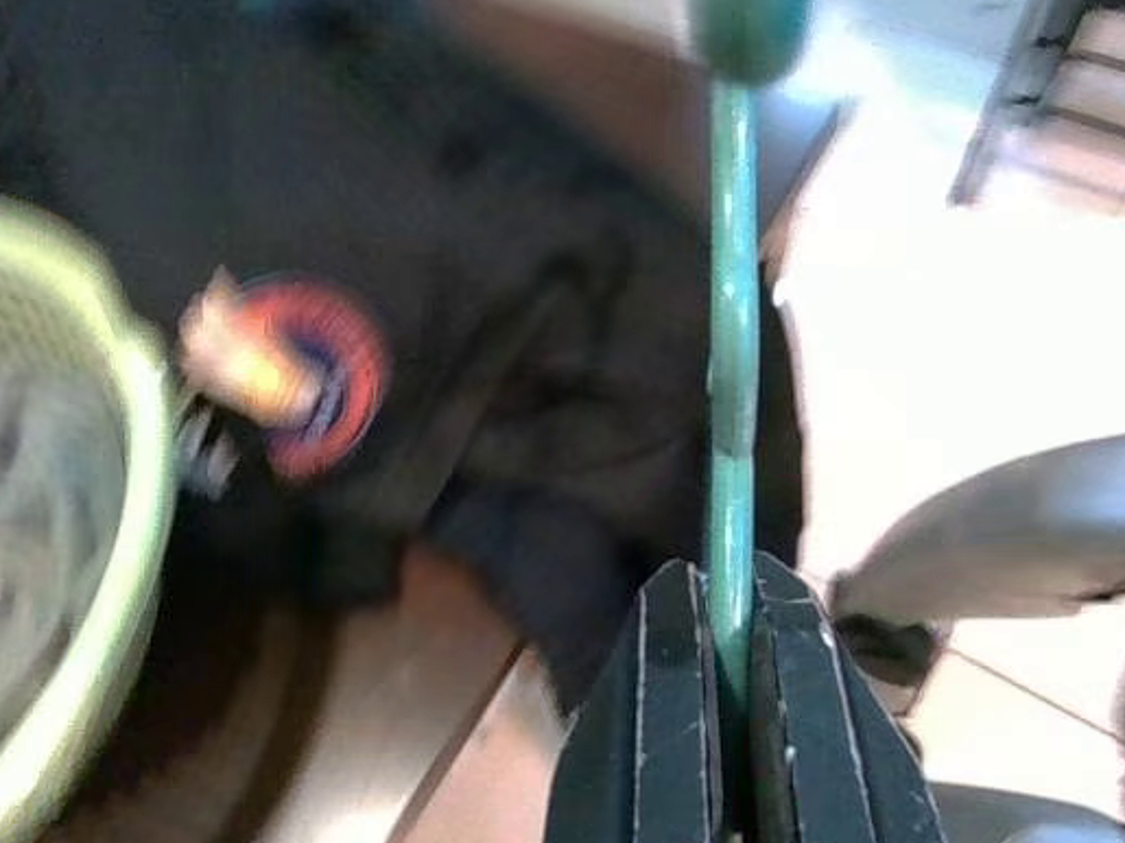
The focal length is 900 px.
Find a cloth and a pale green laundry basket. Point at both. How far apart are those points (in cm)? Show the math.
Cloth: pixel (27, 446), depth ≈ 32.8 cm
Pale green laundry basket: pixel (22, 289), depth ≈ 31.8 cm
Offset in the image plane ≈ 5.6 cm
Depth offset = 32.8 − 31.8 = 1.0 cm
Distance = √(offset in the image plane² + depth offset²) = √(5.6² + 1.0²) = 5.7 cm
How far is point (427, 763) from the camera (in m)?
0.328
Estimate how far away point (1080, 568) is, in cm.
45.8
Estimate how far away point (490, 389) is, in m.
0.342
